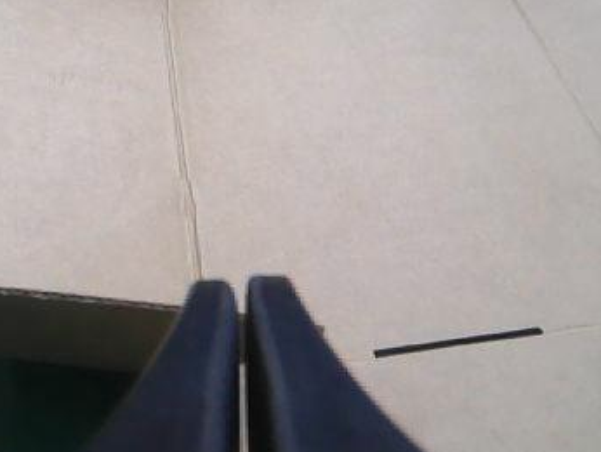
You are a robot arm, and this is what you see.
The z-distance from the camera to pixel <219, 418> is 3.3in.
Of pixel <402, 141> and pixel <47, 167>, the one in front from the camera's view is pixel <47, 167>.
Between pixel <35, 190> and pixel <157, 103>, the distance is 3.4in.
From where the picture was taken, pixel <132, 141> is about 13.7in away.
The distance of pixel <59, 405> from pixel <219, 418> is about 8.8in.
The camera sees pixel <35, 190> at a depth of 12.0in.
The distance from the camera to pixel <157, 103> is 14.7in.
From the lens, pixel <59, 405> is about 11.5in away.
